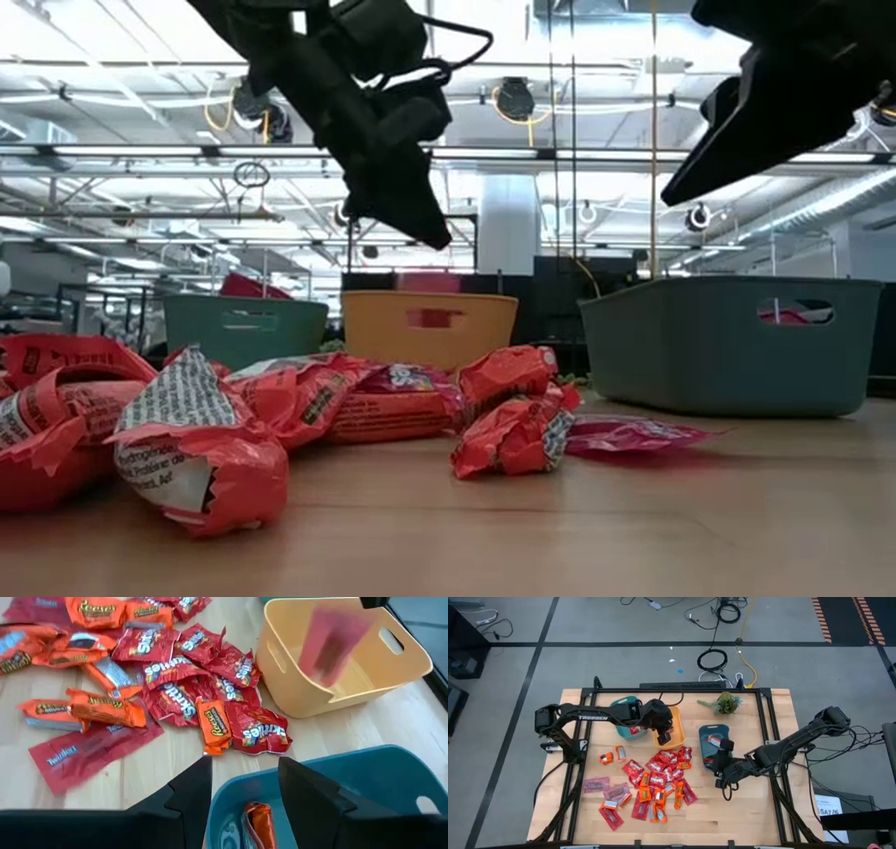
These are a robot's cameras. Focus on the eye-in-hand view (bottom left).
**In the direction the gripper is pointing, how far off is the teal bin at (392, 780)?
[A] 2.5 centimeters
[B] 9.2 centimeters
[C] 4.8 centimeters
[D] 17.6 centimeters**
[B] 9.2 centimeters

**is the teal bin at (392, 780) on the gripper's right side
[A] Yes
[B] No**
[A] Yes

